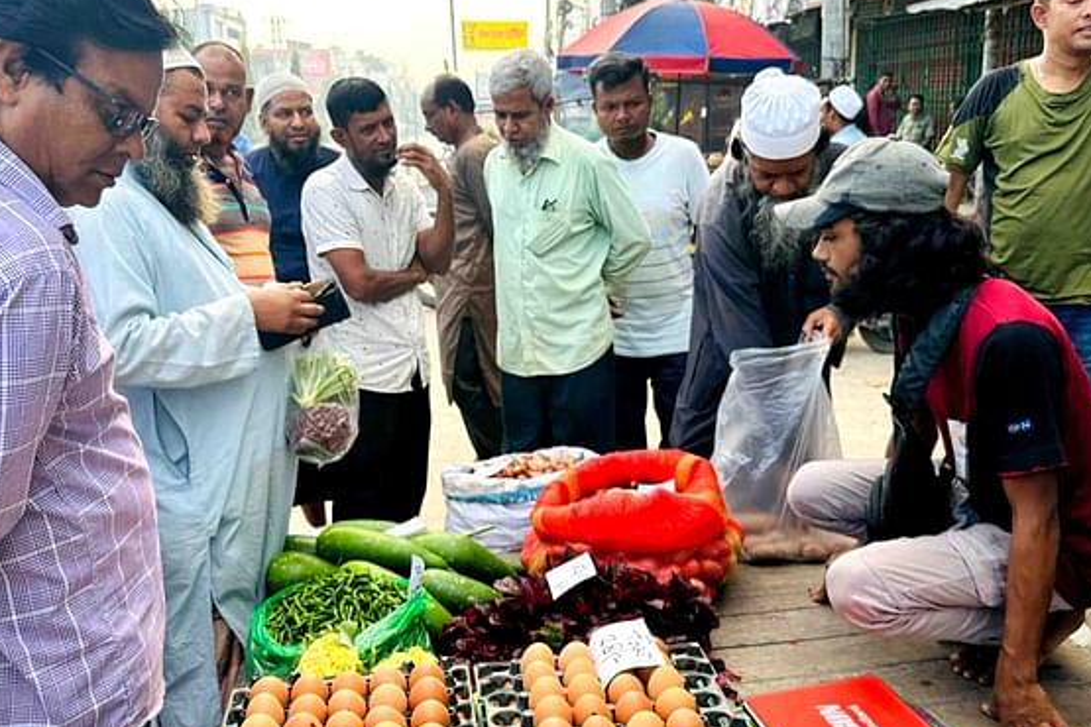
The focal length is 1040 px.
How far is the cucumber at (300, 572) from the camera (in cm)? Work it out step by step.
Endpoints: (265, 592), (335, 566)
Physical size ≈ 20.6 cm
Apparent size = √((335 − 265)² + (592 − 566)²) = 75 px
Depth = focal length × physical size / apparent size = 1040 × 20.6 / 75 = 285.7 cm
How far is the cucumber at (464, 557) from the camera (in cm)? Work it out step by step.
Endpoints: (412, 537), (516, 570)
Physical size ≈ 33.7 cm
Apparent size = √((516 − 412)² + (570 − 537)²) = 109 px
Depth = focal length × physical size / apparent size = 1040 × 33.7 / 109 = 321.5 cm
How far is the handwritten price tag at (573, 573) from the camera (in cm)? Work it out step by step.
Endpoints: (547, 588), (594, 562)
Physical size ≈ 13.7 cm
Apparent size = √((594 − 547)² + (588 − 562)²) = 54 px
Depth = focal length × physical size / apparent size = 1040 × 13.7 / 54 = 263.9 cm
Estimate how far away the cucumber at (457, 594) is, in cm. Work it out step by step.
Endpoints: (422, 574), (490, 599)
Physical size ≈ 20.5 cm
Apparent size = √((490 − 422)² + (599 − 574)²) = 72 px
Depth = focal length × physical size / apparent size = 1040 × 20.5 / 72 = 296.1 cm
